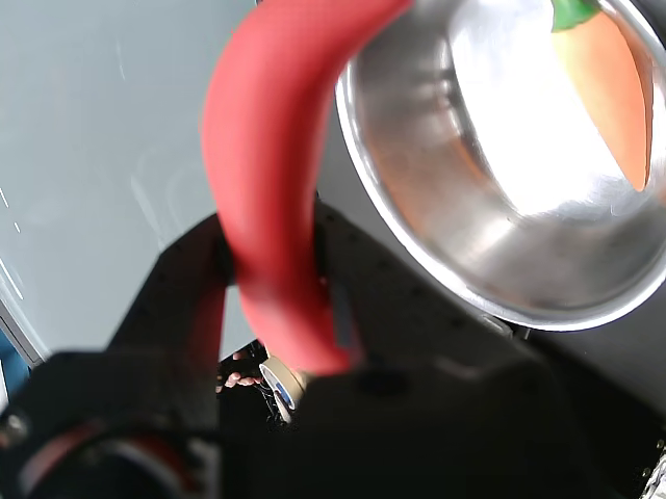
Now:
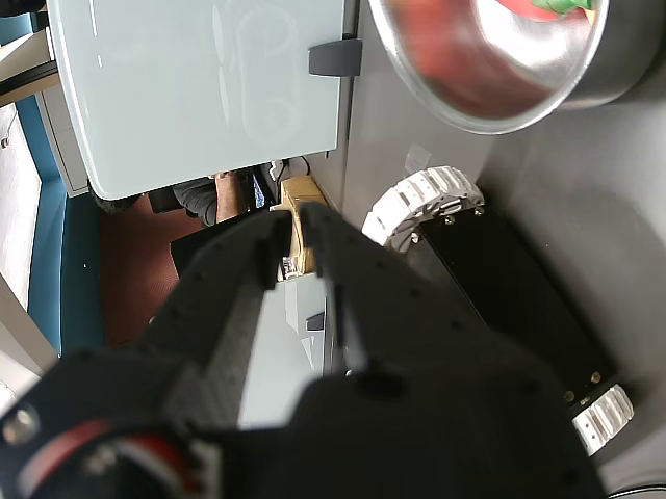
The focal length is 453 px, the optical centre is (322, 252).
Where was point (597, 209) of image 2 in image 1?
[631, 315]
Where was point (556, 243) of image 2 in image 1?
[594, 350]
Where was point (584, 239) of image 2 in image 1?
[622, 341]
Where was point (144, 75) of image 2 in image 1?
[107, 297]
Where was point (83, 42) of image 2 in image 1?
[29, 278]
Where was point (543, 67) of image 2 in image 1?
[560, 202]
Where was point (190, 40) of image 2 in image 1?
[143, 245]
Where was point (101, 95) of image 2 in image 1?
[69, 329]
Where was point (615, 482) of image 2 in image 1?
out of view
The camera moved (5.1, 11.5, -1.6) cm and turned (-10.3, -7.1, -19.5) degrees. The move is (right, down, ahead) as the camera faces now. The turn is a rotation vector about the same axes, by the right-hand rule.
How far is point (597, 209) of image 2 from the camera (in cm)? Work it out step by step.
Same point in image 1: (631, 315)
Lens distortion: too large to triangulate
Estimated depth ≈ 26.8 cm
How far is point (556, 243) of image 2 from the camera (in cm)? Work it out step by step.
Same point in image 1: (594, 350)
Lens distortion: too large to triangulate
Estimated depth ≈ 31.9 cm
